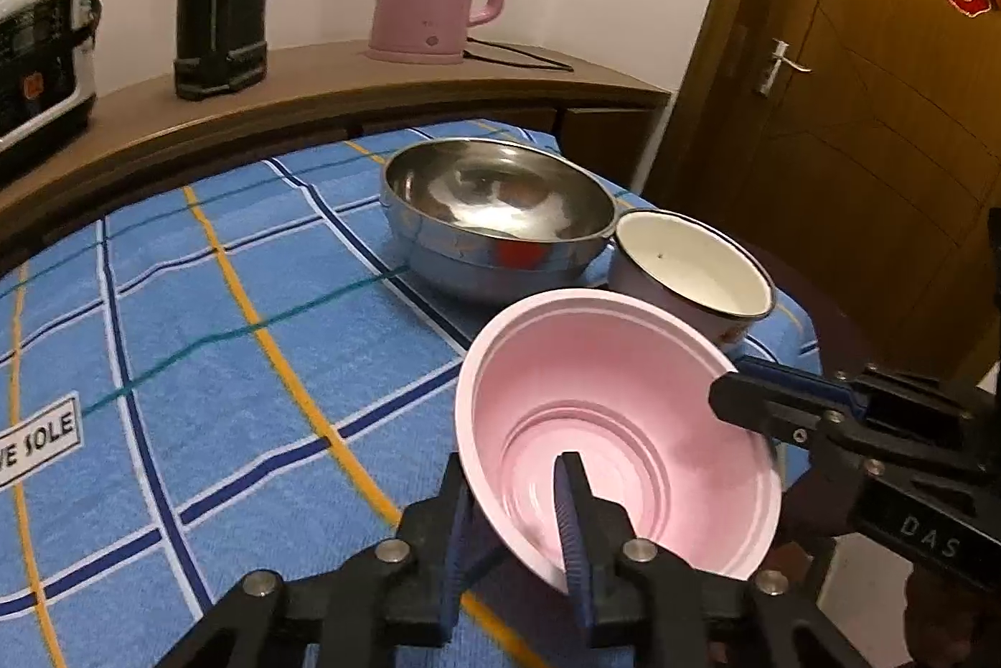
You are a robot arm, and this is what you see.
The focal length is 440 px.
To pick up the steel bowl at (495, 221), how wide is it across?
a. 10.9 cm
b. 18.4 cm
a
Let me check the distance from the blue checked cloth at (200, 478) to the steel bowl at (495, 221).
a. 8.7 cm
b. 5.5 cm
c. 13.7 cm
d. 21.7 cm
d
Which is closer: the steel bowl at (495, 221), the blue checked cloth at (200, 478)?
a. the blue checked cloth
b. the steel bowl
a
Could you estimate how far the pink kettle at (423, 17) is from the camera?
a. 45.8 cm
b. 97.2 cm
a
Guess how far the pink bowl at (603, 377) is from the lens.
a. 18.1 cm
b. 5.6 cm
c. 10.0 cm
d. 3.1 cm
a
